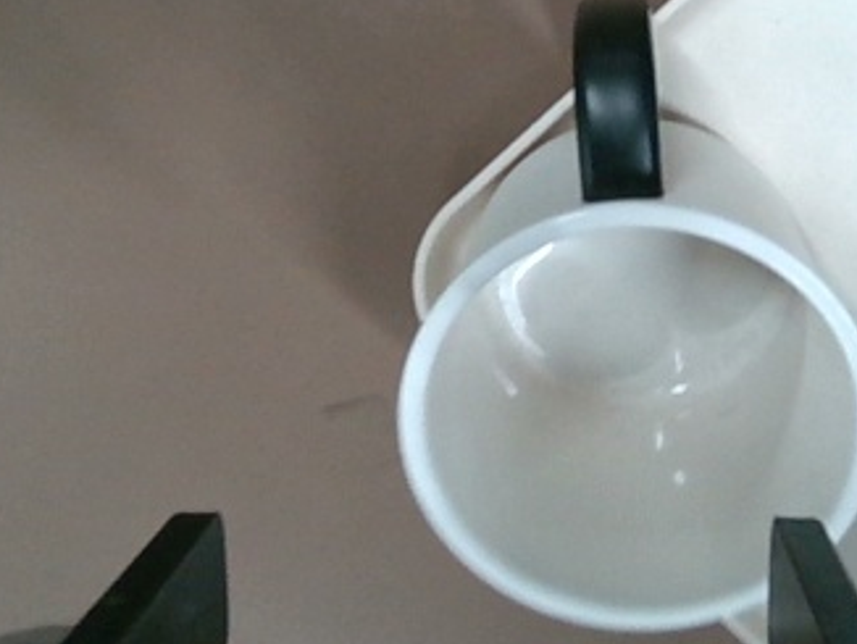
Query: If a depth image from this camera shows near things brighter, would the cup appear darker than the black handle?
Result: yes
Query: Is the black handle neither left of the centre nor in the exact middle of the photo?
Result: yes
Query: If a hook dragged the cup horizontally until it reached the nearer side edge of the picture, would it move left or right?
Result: right
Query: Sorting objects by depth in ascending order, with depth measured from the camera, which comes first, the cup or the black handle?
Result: the black handle
